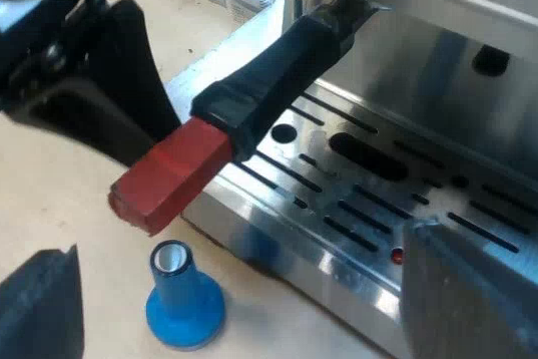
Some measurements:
The blue tamper is approximately 0.046 m in width.
From the lens, the espresso machine is about 0.382 m away.
Comparing the table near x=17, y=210 with the holder, the object at greater depth is the table.
